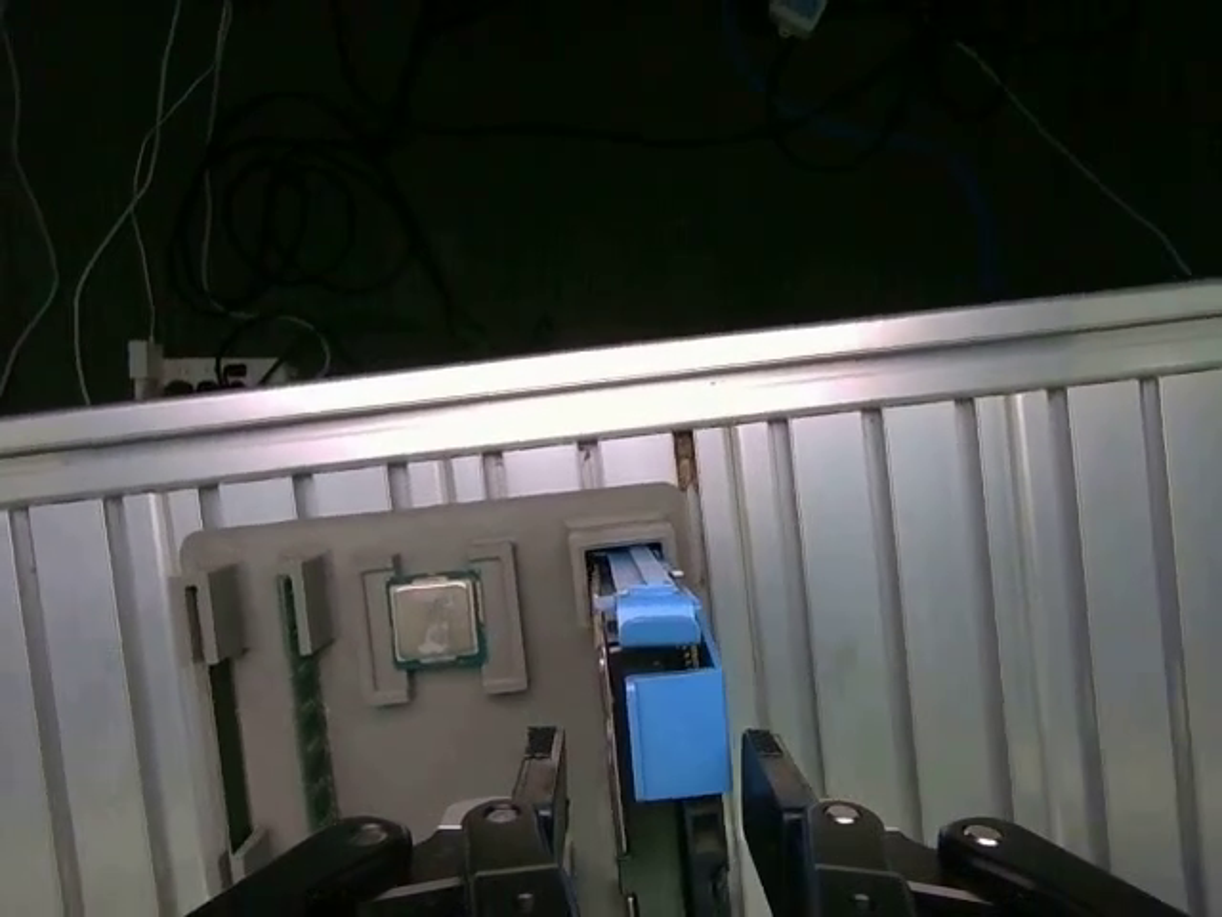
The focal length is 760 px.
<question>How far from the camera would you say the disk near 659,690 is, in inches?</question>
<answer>Looks like 6 in.</answer>
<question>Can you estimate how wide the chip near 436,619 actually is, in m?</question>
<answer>0.04 m or so.</answer>
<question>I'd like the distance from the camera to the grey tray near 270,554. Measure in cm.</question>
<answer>That's 30 cm.</answer>
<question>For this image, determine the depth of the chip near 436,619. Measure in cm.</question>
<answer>That's 30 cm.</answer>
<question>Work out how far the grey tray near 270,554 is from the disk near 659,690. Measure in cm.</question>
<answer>Close to 21 cm.</answer>
